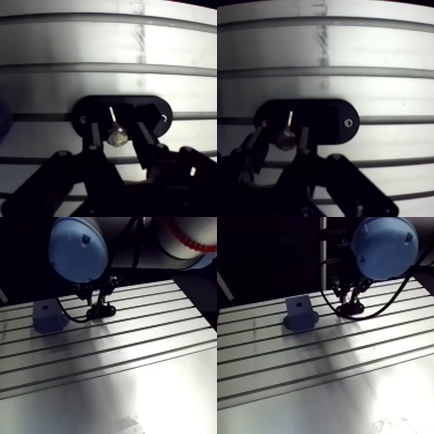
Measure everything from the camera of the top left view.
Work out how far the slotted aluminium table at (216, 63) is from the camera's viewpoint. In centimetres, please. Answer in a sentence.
The camera is 23.1cm from the slotted aluminium table at (216, 63).
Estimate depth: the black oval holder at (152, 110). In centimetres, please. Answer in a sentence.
It's 21.5cm away.
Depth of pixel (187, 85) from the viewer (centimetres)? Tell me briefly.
Roughly 23.2cm from the viewpoint.
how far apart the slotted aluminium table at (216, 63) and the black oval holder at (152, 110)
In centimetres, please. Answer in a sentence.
I get 9.9cm.
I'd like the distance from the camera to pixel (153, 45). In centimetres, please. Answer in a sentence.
That's 21.7cm.
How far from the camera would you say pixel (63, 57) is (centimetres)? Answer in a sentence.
It's about 20.7cm away.
